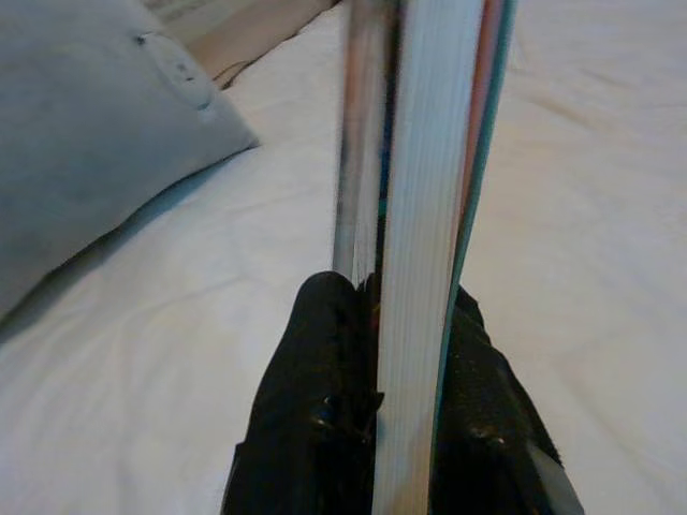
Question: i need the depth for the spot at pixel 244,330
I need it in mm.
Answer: I'd say 291 millimetres.

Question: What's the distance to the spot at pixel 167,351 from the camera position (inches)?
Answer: 11.4 inches or so.

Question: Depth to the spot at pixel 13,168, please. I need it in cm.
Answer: That's 28.4 centimetres.

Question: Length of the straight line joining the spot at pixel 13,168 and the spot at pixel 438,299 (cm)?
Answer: Around 32.7 centimetres, point to point.

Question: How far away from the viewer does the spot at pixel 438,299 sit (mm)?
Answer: Around 60 millimetres.

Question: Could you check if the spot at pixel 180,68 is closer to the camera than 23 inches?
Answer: Yes.

